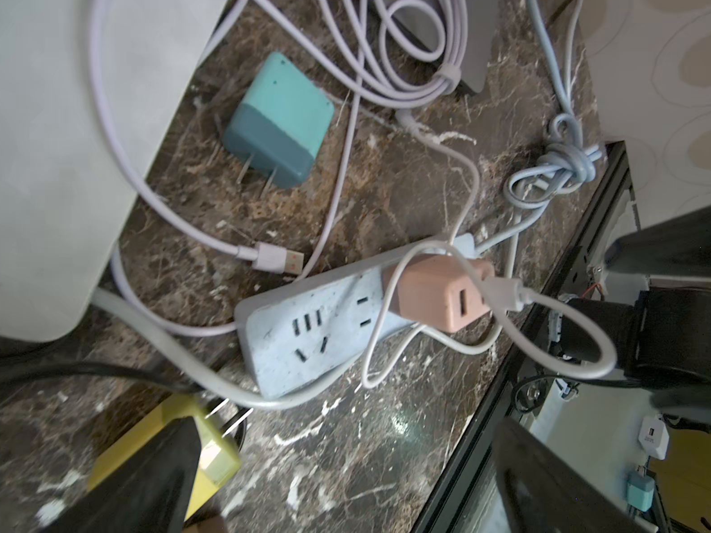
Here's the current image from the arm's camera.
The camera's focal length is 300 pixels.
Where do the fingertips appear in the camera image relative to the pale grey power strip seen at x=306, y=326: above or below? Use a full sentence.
The fingertips appear below the pale grey power strip seen at x=306, y=326 in the camera image.
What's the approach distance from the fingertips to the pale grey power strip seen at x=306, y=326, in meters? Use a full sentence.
In the gripper's forward direction, the gap from the tips to the pale grey power strip seen at x=306, y=326 measures 0.058 m.
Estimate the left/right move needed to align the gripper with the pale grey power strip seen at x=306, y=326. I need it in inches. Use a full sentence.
With respect to the gripper tips, the lateral displacement of the pale grey power strip seen at x=306, y=326 is 0.7 in left.
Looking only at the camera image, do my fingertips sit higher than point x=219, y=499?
Yes.
